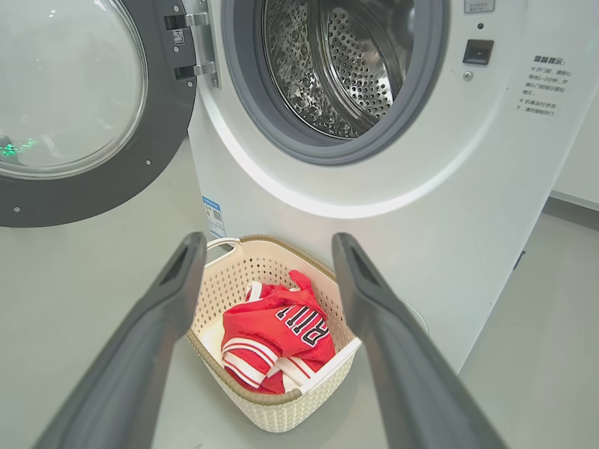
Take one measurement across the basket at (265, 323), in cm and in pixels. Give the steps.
Physical span ~ 23.9 cm
Opposite edges: (211, 372), (327, 269)
Span in the image = sqrt((327 - 211)**2 + (372 - 269)**2) = 155 px
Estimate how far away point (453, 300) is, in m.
0.425
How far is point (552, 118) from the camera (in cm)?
26.8
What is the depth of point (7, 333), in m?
0.666
